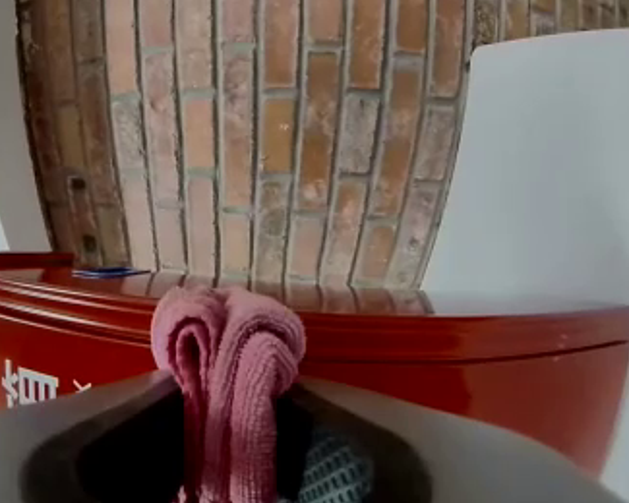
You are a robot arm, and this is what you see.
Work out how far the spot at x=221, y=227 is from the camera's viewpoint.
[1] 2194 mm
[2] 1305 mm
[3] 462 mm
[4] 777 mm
3
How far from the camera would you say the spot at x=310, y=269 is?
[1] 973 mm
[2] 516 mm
2
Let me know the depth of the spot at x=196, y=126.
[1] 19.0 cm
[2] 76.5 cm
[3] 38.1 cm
3
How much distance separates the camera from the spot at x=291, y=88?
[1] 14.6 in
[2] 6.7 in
1
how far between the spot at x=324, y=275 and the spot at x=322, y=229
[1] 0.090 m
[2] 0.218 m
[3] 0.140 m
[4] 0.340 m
1
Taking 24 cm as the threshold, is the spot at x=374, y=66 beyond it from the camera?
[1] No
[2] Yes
2
